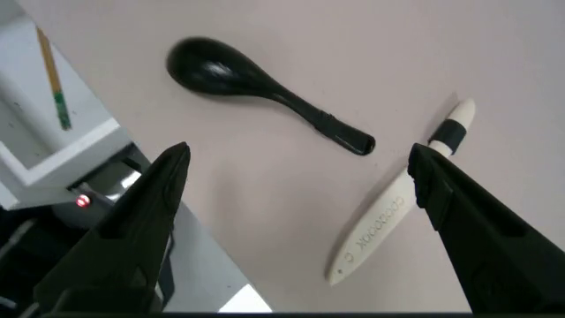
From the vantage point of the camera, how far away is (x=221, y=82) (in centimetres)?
19.4

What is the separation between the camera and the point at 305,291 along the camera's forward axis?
221 mm

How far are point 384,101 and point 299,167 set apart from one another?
0.102 m

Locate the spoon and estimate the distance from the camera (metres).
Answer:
[264,84], 0.197 metres

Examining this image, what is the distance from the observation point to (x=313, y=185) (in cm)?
23.0

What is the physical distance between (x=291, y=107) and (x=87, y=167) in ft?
1.583

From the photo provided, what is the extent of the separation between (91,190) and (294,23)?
596 mm

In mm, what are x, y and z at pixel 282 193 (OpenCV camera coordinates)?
(2, 26, 222)

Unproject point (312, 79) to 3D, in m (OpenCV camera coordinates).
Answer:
(0.026, -0.066, 0.237)

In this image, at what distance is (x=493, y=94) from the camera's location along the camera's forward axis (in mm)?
298

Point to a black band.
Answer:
[448, 134]

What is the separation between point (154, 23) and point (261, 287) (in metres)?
0.207

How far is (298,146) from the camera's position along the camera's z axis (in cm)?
22.9

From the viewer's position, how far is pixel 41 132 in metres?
0.537

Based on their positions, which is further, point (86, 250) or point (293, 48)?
point (293, 48)

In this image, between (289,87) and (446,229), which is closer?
(446,229)

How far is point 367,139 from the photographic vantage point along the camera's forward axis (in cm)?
22.9

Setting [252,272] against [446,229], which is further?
[252,272]

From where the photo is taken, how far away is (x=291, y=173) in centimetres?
22.5
